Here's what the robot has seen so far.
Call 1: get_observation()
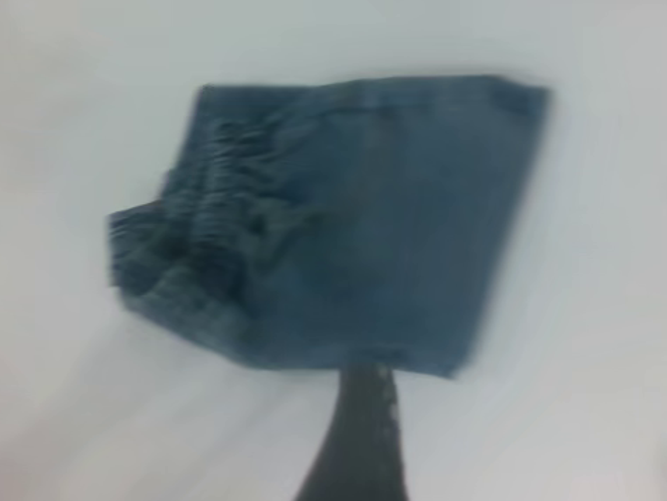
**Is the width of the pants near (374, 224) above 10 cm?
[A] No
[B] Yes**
B

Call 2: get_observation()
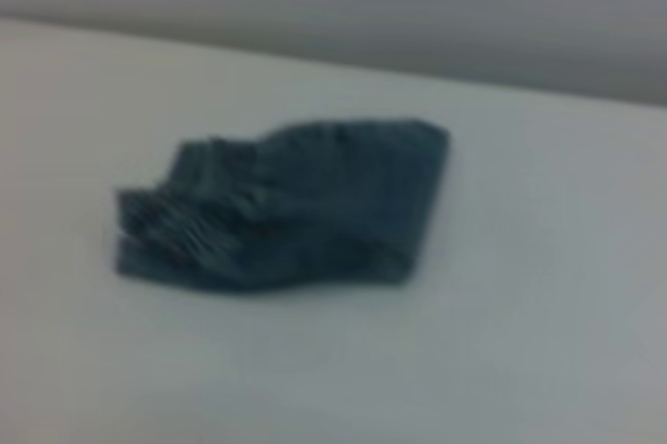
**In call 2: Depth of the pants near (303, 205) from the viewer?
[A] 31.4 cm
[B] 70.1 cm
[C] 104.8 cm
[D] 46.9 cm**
B

